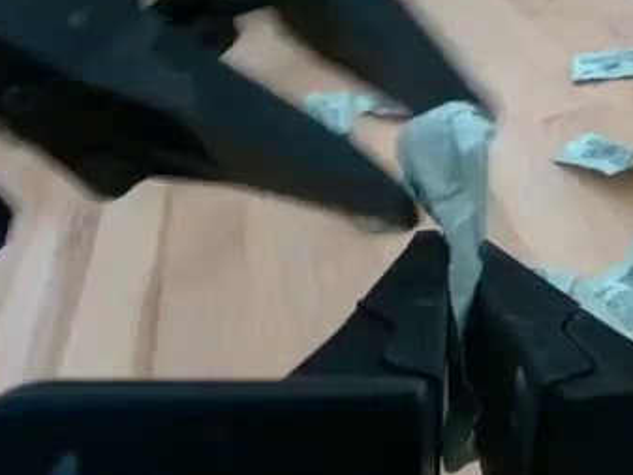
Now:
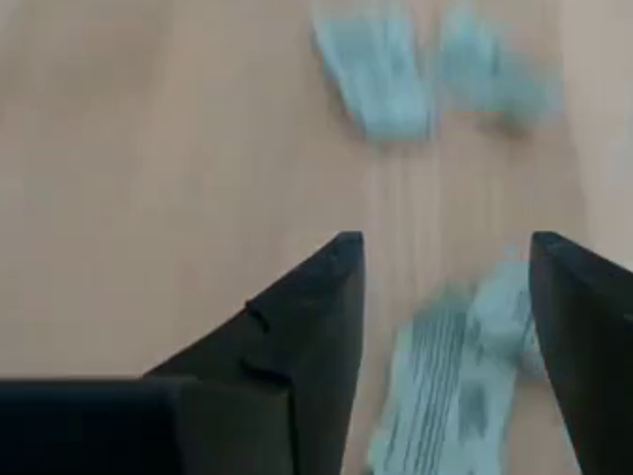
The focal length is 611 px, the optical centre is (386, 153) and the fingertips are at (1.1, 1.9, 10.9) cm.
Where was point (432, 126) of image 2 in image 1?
[410, 214]
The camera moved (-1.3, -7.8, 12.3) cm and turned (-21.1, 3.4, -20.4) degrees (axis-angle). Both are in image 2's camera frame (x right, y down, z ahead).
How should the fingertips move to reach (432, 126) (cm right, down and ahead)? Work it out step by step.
Match in image 1: (410, 214)
Lens distortion: small
Corrected for the turn = (410, 214) rotated by (21.1, -3.4, 20.4) degrees = (392, -12)
Parallax in y = -12 - 126 = -138 px
Pixels from centre = -12 - 153 = -165 px
Depth = (focal length * move down - pixels from centre * move ahead) / parallax = (611 * (-7.8) - (-165) * 12.3) / (-138) = (-4765.8 - (-2029.5)) / (-138) = -2736.3 / (-138) = 19.8 cm
Right of the camera = (x - centre x) * depth / focal length = (432 - 386) * 19.8 / 611 = 1.5 cm
Down from the camera = (y - centre y) * depth / focal length = (126 - 153) * 19.8 / 611 = -0.9 cm
Offset = (right, down, depth) - fingertips = (1.5, -0.9, 19.8) - (1.1, 1.9, 10.9) = (0.4, -2.8, 8.9) cm
Is that point where the fingertips would close? no
